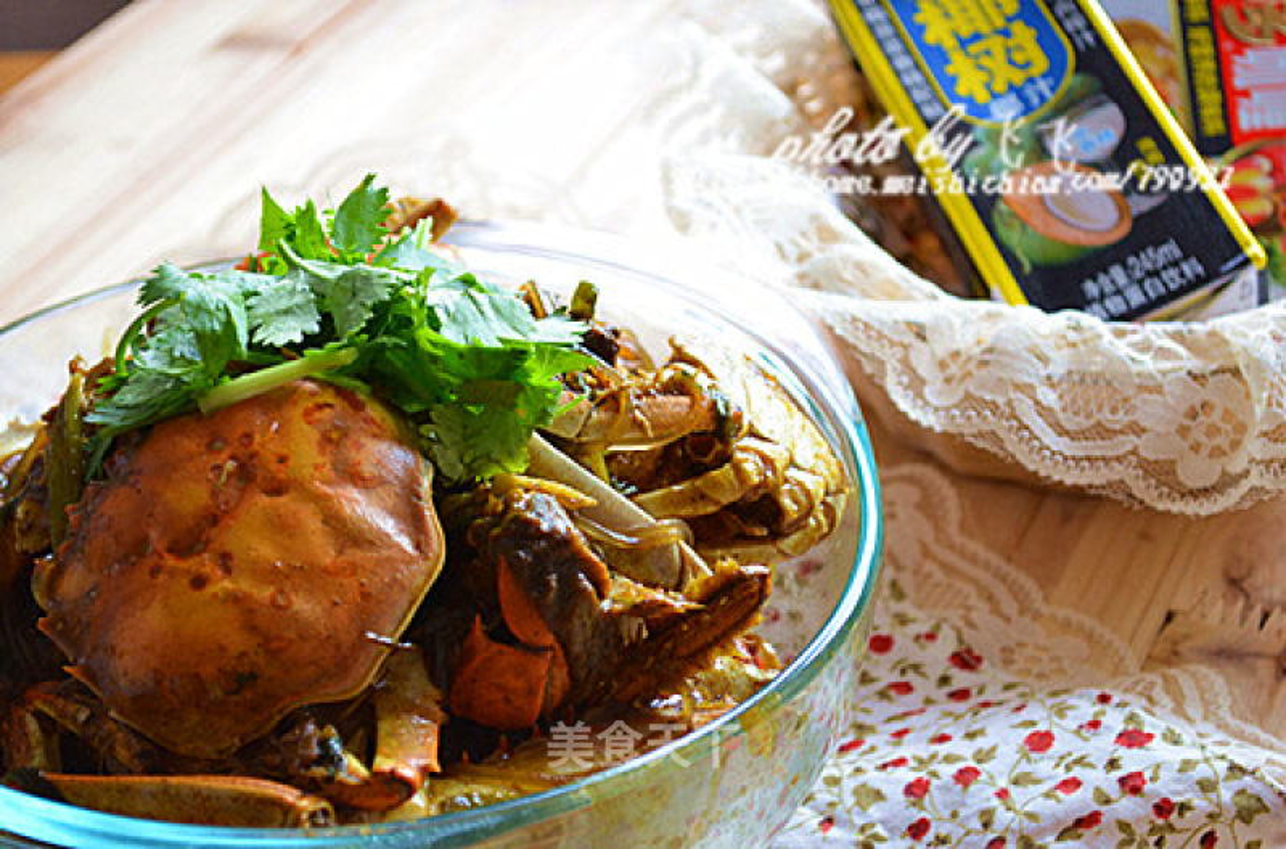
Measured across, the crab shell comes to 10.2 cm.
Measured along its longest side, the fresh cilantro sprig is about 12.0 cm.
Along the camera's viewing axis, the fresh cilantro sprig is 59.4 cm out.
The crab shell at 245,565 and the fresh cilantro sprig at 348,335 sit about 7.0 cm from each other.
